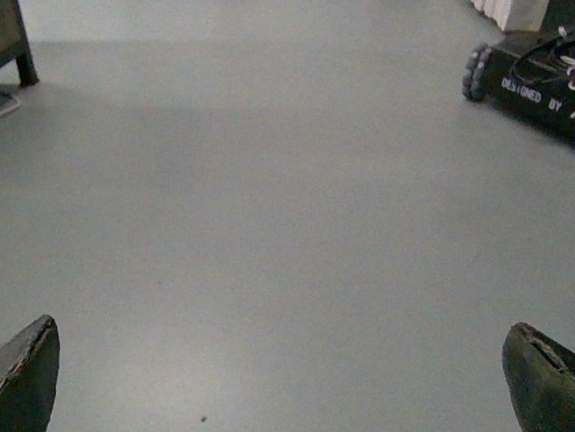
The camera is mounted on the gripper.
[INFO] farther target (the spot at pixel (x=168, y=414), the spot at pixel (x=549, y=401)): spot at pixel (x=168, y=414)
[INFO] 3D distance between the spot at pixel (x=42, y=365) and the spot at pixel (x=168, y=414) (meters): 0.62
[INFO] lens-to-spot at pixel (x=42, y=365) distance (meters): 0.09
[INFO] viewer distance to the spot at pixel (x=517, y=63) (meters): 1.36
[INFO] the spot at pixel (x=47, y=337) distance to camera (meters): 0.09
[INFO] the spot at pixel (x=41, y=395) depth estimate (meters): 0.09
